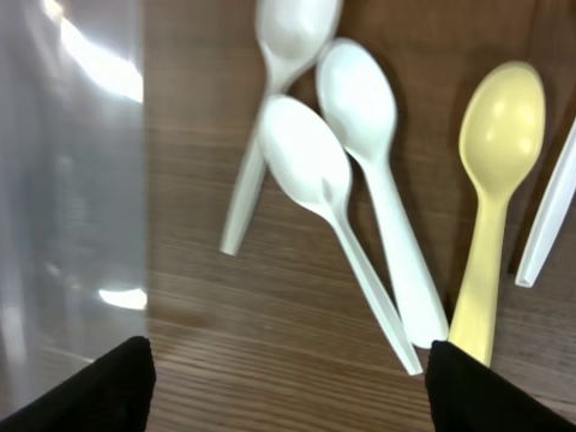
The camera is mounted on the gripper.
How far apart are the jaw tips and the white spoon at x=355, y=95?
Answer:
12.7 centimeters
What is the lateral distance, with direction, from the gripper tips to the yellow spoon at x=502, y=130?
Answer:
right 9.1 centimeters
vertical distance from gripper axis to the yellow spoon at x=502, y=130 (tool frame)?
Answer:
up 3.5 centimeters
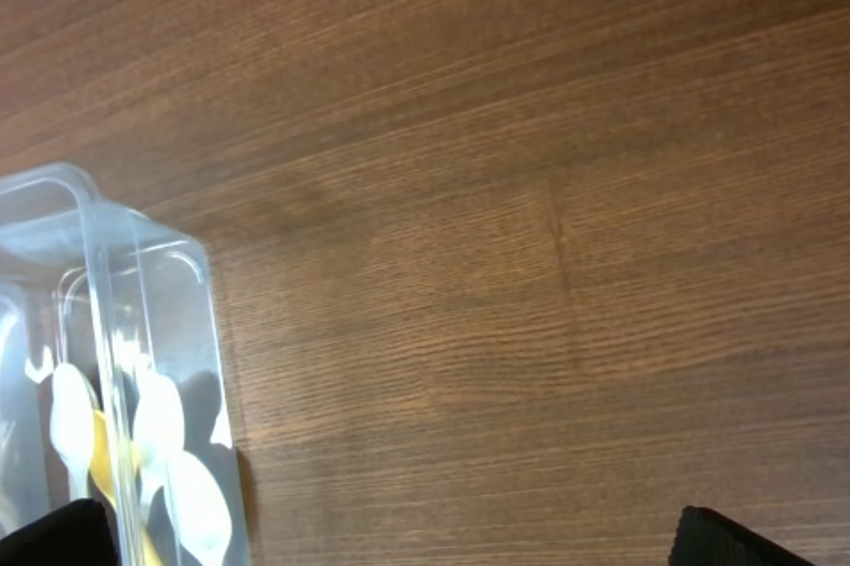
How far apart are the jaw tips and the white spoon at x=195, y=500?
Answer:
24.4 centimeters
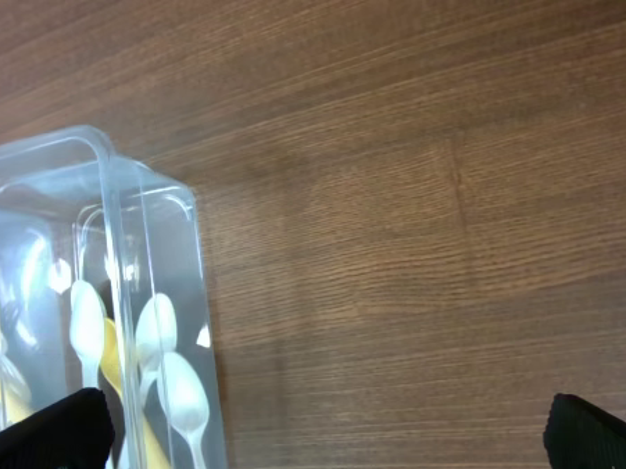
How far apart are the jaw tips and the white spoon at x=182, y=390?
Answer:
24.0 centimeters
